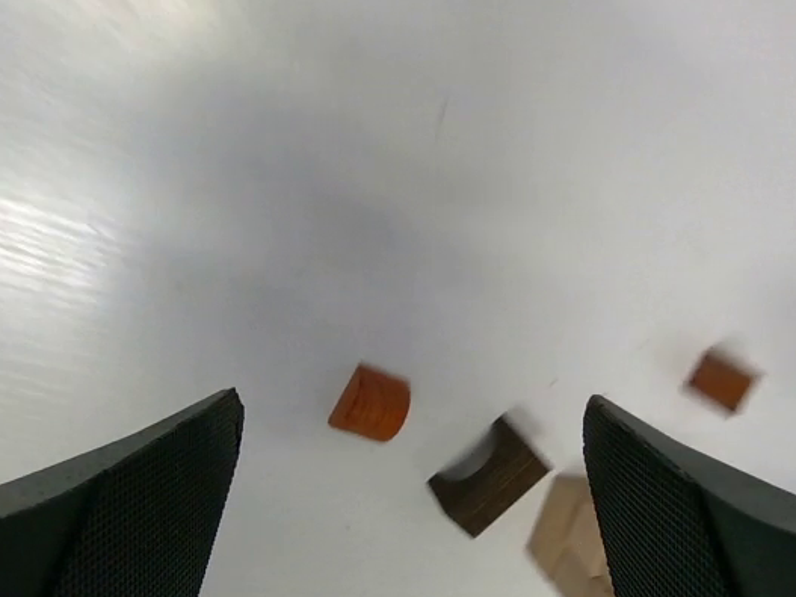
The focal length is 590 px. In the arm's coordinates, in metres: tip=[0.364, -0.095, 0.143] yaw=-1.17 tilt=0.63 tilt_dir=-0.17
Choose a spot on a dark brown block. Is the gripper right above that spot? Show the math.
Dark brown block: pixel (490, 473)
Going straight down, the gripper lands at: (312, 266)
Error right in the picture ~ 0.083 m
Error up in the picture ~ -0.116 m
Picture right, in the arm's axes = (cos(yaw), sin(yaw)) = (cos(-1.17), sin(-1.17)) = (0.390, -0.921)
Picture up, in the arm's axes = (-sin(yaw), cos(yaw)) = (0.921, 0.390)
Move = error right * picture right + error up * picture up = 0.083 * (0.390, -0.921) + (-0.116) * (0.921, 0.390) = (-0.074, -0.122) m
Target = tip + move = (0.364, -0.095) + (-0.074, -0.122) = (0.290, -0.217) m
Distance to move = sqrt((-0.074)**2 + (-0.122)**2) = 0.143 m
Lined up (within 0.02 m)? 0.143 >= 0.02, so no
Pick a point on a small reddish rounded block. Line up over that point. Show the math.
Small reddish rounded block: pixel (370, 402)
Going straight down, the gripper lands at: (312, 266)
Error right in the picture ~ 0.022 m
Error up in the picture ~ -0.068 m
Picture right, in the arm's axes = (cos(yaw), sin(yaw)) = (cos(-1.17), sin(-1.17)) = (0.390, -0.921)
Picture up, in the arm's axes = (-sin(yaw), cos(yaw)) = (0.921, 0.390)
Move = error right * picture right + error up * picture up = 0.022 * (0.390, -0.921) + (-0.068) * (0.921, 0.390) = (-0.054, -0.047) m
Target = tip + move = (0.364, -0.095) + (-0.054, -0.047) = (0.310, -0.142) m
Distance to move = sqrt((-0.054)**2 + (-0.047)**2) = 0.072 m
Lined up to begin with (within 0.02 m)? 0.072 >= 0.02, so no
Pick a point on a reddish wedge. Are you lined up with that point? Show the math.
Reddish wedge: pixel (722, 380)
Going straight down, the gripper lands at: (312, 266)
Error right in the picture ~ 0.244 m
Error up in the picture ~ -0.089 m
Picture right, in the arm's axes = (cos(yaw), sin(yaw)) = (cos(-1.17), sin(-1.17)) = (0.390, -0.921)
Picture up, in the arm's axes = (-sin(yaw), cos(yaw)) = (0.921, 0.390)
Move = error right * picture right + error up * picture up = 0.244 * (0.390, -0.921) + (-0.089) * (0.921, 0.390) = (0.013, -0.259) m
Target = tip + move = (0.364, -0.095) + (0.013, -0.259) = (0.377, -0.354) m
Distance to move = sqrt(0.013**2 + (-0.259)**2) = 0.259 m
Lined up (within 0.02 m)? 0.259 >= 0.02, so no
